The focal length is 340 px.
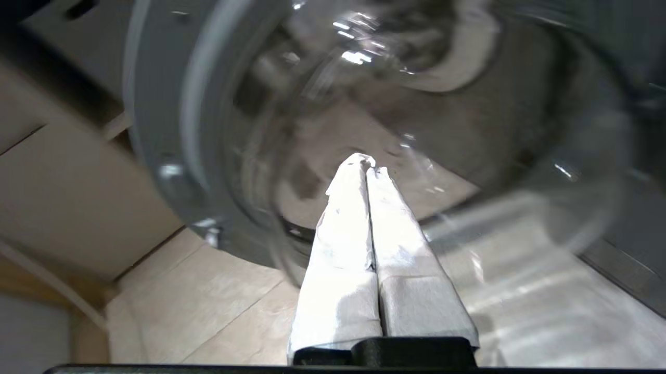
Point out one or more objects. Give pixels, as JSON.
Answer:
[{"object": "open door", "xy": [416, 104]}]

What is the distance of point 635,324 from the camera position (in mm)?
620
